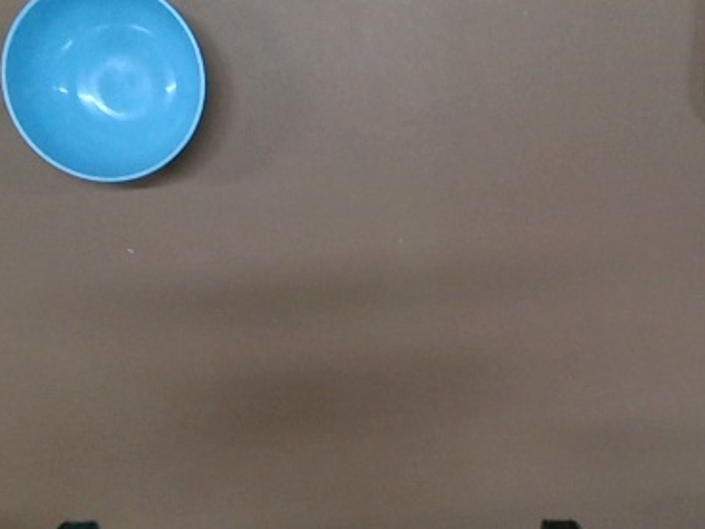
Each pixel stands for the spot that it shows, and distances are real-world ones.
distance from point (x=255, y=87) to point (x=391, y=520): 36.8 cm
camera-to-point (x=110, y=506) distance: 61.8 cm
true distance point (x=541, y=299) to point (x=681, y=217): 12.6 cm
